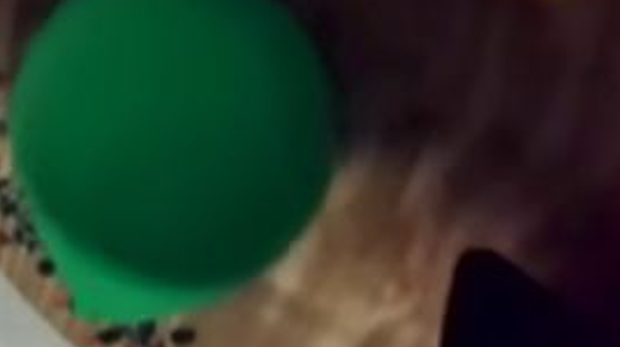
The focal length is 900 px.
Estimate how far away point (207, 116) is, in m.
0.153
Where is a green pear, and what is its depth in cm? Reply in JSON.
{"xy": [174, 135], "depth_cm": 15.3}
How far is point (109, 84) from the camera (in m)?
0.156
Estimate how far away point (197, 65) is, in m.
0.154
